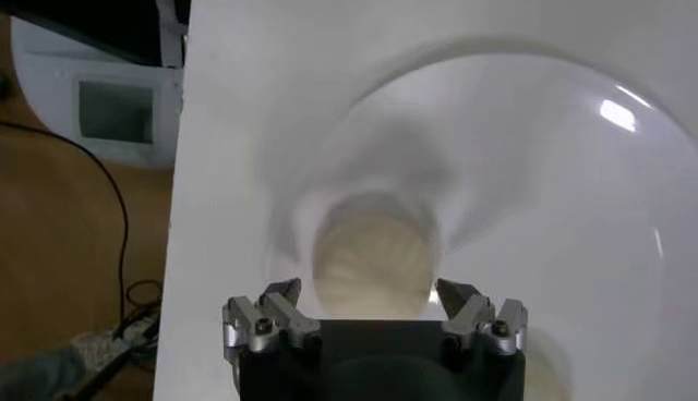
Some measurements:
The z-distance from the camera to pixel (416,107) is 24.2 cm.
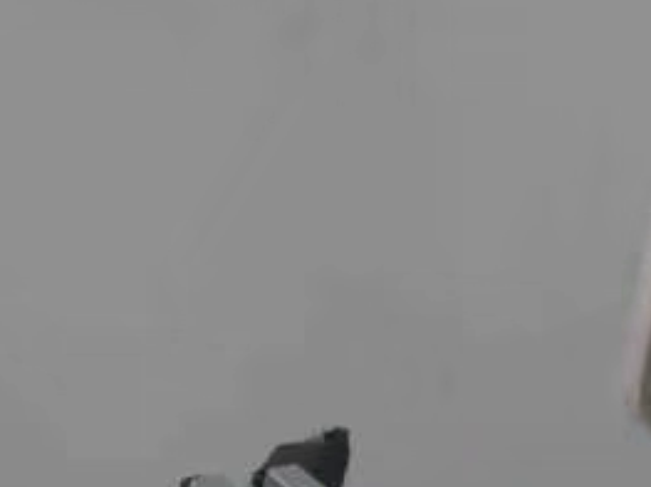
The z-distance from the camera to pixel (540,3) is 55.1 cm.
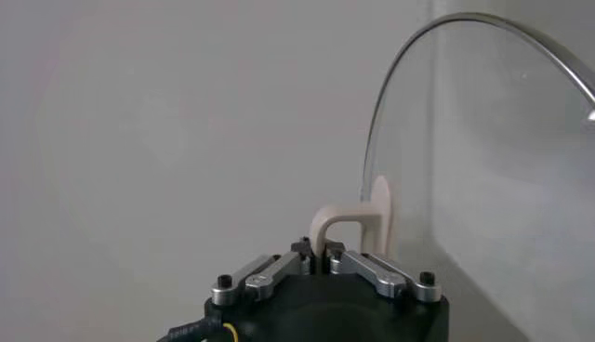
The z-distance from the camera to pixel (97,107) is 54.6 cm.
